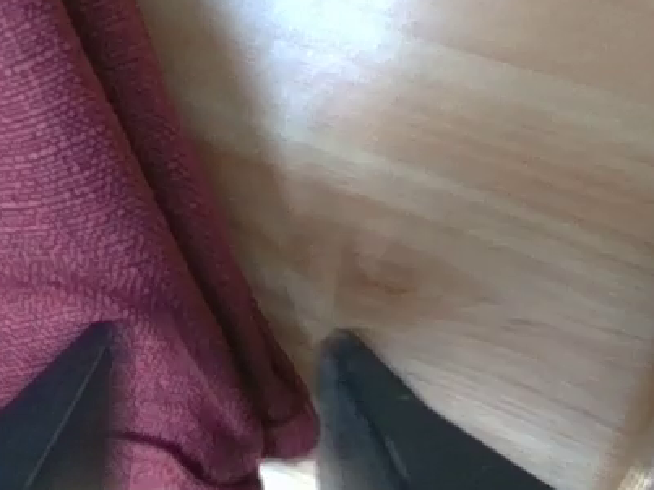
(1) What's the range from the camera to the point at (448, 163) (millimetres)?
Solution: Measured from the camera, the point at (448, 163) is 141 mm away.
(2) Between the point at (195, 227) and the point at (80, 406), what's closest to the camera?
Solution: The nearer to the camera, of the point at (195, 227) and the point at (80, 406), is the point at (80, 406).
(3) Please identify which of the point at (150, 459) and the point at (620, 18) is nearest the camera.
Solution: Of the point at (150, 459) and the point at (620, 18), nearest the camera position is the point at (620, 18).
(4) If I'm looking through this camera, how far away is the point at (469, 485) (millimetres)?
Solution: The point at (469, 485) lies at roughly 89 mm from the camera.
